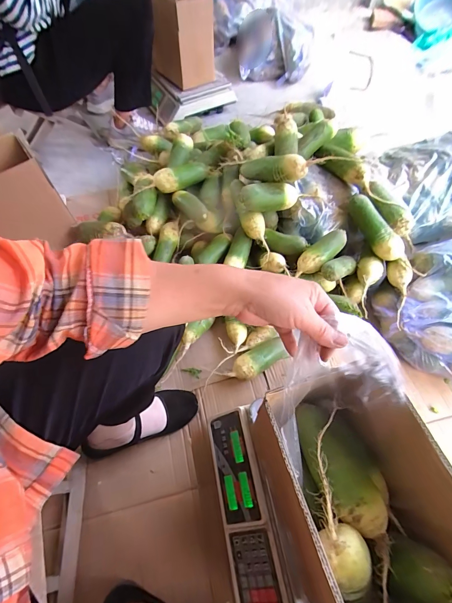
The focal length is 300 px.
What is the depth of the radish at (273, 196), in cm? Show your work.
Edge pixels: (240, 197), (298, 198)
Actual span: about 14.2 cm
Span in the image = sqrt((298 - 240)^2 + (198 - 197)^2) = 58 px
Depth = focal length * actual span / span in the image = 300 * 14.2 / 58 = 73.4 cm
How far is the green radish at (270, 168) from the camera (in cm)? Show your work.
Edge pixels: (240, 168), (308, 168)
Actual span: about 16.6 cm
Span in the image = 308 - 240 = 68 px
Depth = focal length * actual span / span in the image = 300 * 16.6 / 68 = 73.2 cm
